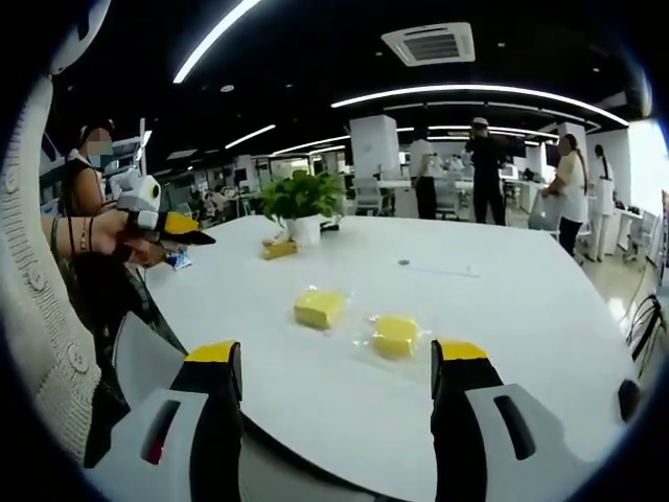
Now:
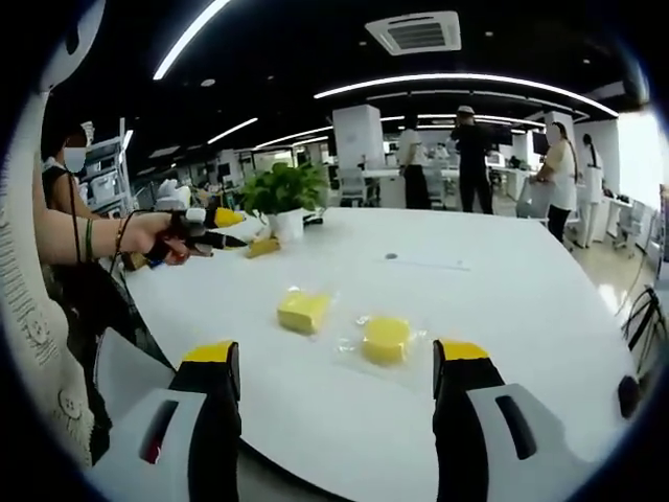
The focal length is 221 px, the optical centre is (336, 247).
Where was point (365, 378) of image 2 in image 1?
[375, 370]
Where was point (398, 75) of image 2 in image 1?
[414, 86]
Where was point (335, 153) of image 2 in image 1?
[351, 162]
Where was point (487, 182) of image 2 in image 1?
[501, 194]
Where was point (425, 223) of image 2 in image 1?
[438, 232]
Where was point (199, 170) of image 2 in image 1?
[215, 174]
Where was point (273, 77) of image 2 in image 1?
[291, 86]
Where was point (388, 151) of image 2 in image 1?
[404, 161]
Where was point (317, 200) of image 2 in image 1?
[334, 207]
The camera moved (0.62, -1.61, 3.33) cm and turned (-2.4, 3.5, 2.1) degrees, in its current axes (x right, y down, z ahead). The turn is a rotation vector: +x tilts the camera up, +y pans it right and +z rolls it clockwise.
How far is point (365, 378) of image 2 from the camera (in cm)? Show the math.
In image 1: (375, 370)
Lens distortion: too large to triangulate
Estimated depth ≈ 29.5 cm
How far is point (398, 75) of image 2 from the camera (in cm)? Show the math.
In image 1: (414, 86)
Lens distortion: too large to triangulate
Estimated depth ≈ 295.3 cm
